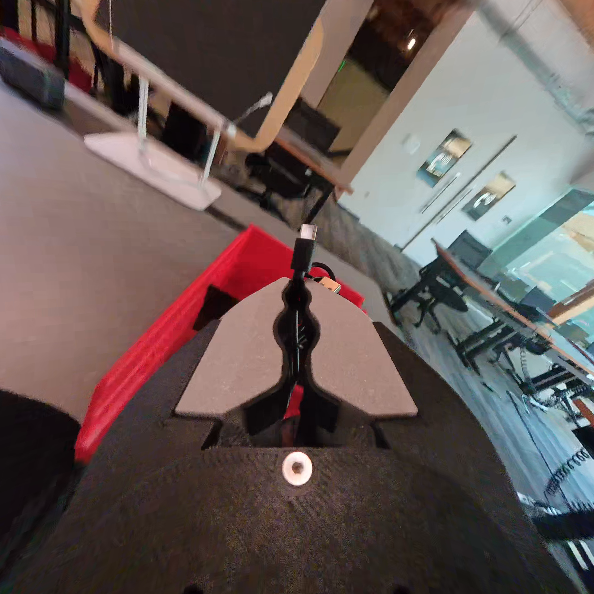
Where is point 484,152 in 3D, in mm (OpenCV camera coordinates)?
(2983, -2307, 3974)

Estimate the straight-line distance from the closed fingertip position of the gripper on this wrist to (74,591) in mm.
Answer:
124

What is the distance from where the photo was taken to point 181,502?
4.5 cm

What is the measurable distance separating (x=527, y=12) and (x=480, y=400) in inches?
181.72

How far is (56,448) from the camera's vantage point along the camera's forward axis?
16.4 centimetres

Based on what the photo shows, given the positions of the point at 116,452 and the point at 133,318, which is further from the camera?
the point at 133,318

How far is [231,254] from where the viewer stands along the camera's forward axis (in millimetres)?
307

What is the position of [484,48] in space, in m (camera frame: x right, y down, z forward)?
(2.478, -3.274, 3.286)

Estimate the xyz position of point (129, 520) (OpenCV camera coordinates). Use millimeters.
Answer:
(-29, 38, 43)

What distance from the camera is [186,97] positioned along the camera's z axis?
1.384 ft

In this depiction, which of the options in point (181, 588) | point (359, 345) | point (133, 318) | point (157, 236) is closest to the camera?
point (181, 588)

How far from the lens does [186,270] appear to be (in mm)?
368

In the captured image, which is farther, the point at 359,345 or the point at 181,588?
the point at 359,345

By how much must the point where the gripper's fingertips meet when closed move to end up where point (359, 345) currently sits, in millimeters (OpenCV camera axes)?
(22, 25, -60)

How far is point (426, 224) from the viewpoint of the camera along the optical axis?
15.385 feet

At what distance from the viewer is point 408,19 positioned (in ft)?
15.608

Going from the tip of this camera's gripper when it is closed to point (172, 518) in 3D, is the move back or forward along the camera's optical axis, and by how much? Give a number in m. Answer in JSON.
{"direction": "back", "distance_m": 0.101}

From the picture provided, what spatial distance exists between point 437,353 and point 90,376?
287.4 cm

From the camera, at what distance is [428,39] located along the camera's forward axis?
171.30 inches

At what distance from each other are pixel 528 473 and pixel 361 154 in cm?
471.5

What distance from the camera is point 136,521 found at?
43 millimetres

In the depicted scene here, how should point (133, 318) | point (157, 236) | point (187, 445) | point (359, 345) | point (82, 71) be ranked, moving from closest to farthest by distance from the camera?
point (187, 445)
point (359, 345)
point (133, 318)
point (157, 236)
point (82, 71)

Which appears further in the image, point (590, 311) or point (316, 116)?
point (590, 311)

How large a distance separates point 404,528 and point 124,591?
0.044m

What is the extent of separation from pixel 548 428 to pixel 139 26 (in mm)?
4404

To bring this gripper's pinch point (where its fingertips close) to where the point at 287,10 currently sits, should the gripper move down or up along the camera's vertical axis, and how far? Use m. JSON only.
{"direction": "up", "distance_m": 0.444}

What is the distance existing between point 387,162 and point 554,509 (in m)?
4.466
